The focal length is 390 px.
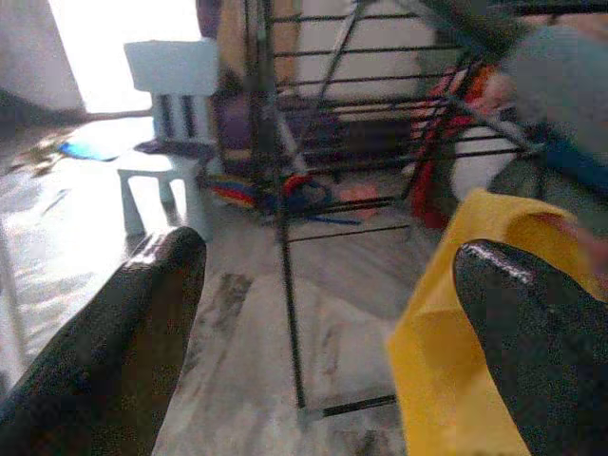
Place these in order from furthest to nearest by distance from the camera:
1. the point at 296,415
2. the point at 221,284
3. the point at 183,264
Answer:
the point at 221,284, the point at 296,415, the point at 183,264

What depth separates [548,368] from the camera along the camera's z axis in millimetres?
63

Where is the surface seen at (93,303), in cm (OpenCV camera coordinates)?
(-3.7, 1.3, 6.7)

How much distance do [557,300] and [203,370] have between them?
0.950 meters

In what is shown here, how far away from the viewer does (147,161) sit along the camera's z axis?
1.172 metres

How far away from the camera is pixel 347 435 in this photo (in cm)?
80.5

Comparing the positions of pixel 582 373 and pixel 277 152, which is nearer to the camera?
pixel 582 373

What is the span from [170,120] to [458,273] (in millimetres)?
1316

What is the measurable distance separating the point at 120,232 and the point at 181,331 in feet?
4.496

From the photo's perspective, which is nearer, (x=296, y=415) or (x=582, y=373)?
(x=582, y=373)

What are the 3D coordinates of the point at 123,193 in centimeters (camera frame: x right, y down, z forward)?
(-58.1, -10.5, 122.3)

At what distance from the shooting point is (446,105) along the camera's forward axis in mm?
1035

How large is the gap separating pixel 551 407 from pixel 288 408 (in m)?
0.866

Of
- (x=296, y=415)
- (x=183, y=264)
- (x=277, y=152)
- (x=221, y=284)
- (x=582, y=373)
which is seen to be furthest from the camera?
(x=221, y=284)

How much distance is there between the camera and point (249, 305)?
1060 mm

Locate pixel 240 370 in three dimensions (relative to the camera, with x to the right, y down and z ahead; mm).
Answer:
(-157, 339, 909)

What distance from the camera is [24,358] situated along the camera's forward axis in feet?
1.345

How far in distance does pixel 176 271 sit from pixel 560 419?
0.234ft

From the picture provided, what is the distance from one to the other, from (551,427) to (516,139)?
0.855 metres

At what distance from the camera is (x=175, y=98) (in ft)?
4.026

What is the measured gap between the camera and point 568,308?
2.54 inches

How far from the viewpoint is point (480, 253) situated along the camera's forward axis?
0.091 meters

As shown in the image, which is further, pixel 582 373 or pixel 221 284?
pixel 221 284
